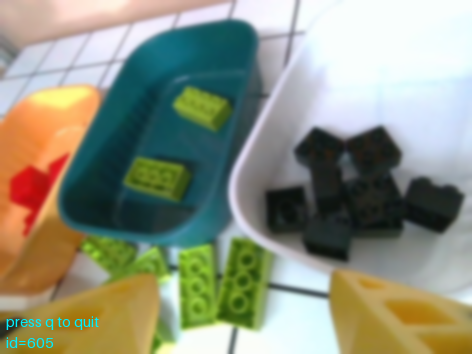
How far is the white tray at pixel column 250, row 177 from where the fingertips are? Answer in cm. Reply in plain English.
13.7 centimetres.
